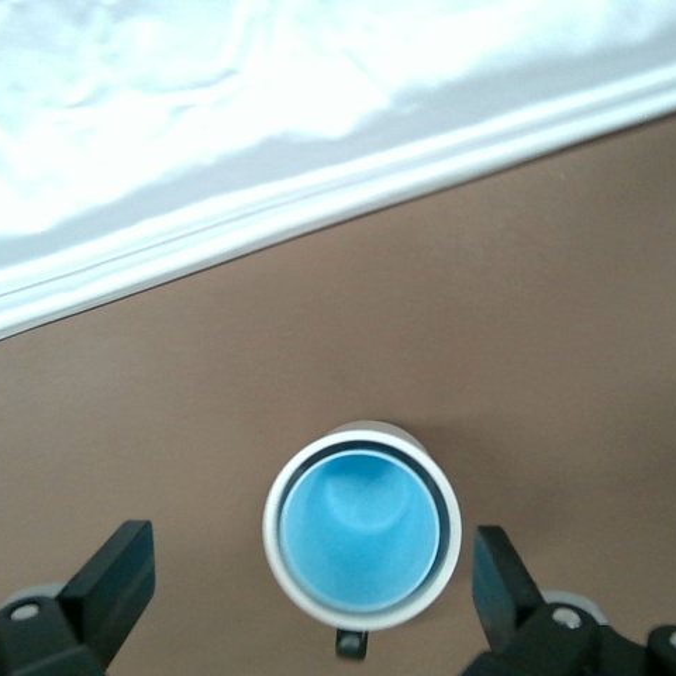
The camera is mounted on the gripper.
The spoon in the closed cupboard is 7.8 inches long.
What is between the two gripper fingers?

a mug with a blue inside

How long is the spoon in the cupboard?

7.8 inches

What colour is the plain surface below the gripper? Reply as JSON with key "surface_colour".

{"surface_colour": "brown"}

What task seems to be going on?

The robot seems to be reaching to pick something up.

Relative move from jaws to the white mug seen at (x=285, y=562)? Answer in a sentence.

In the end effector's own frame, reaching the white mug seen at (x=285, y=562) takes a move of 2.1 centimetres left, 5.2 centimetres down and 9.6 centimetres forward.

